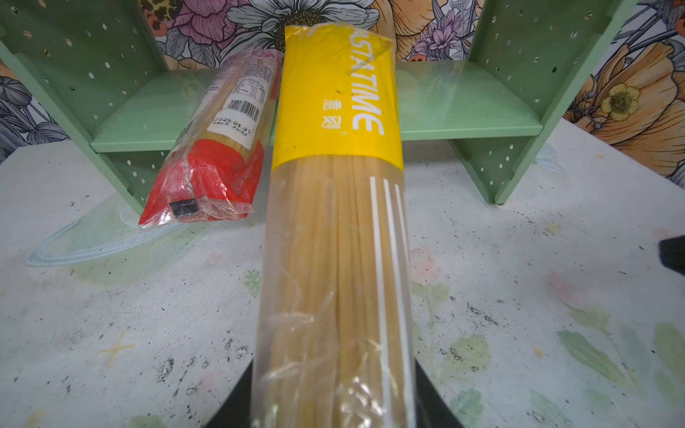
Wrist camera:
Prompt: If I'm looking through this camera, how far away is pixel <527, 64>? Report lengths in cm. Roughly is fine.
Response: roughly 29 cm

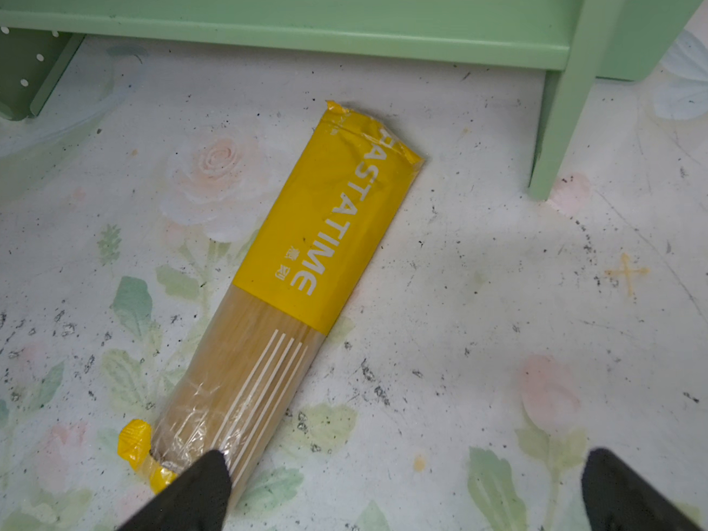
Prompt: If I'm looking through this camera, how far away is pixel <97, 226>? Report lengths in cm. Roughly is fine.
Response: roughly 35 cm

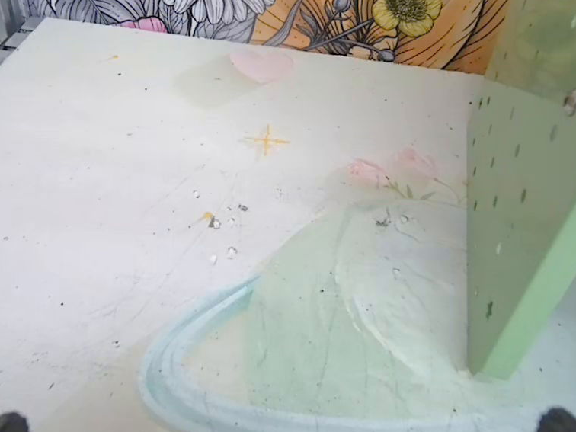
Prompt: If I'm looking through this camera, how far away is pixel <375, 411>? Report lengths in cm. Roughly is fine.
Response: roughly 23 cm

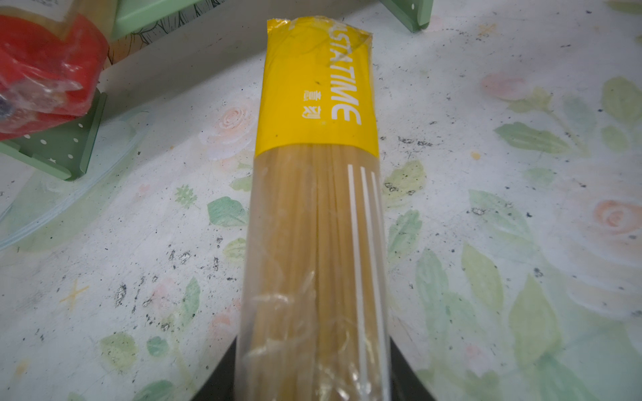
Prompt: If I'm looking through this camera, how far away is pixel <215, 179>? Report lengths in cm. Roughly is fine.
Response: roughly 26 cm

